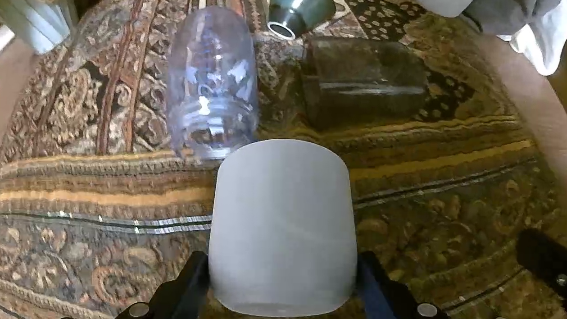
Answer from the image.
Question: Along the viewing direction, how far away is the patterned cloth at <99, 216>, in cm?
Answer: roughly 17.1 cm

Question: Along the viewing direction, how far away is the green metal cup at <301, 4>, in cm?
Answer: roughly 18.4 cm

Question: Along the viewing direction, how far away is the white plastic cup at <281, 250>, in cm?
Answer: roughly 9.9 cm

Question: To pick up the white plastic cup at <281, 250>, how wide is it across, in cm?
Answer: roughly 6.1 cm

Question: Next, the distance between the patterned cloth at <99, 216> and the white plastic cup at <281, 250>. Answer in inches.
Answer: roughly 6.0 in

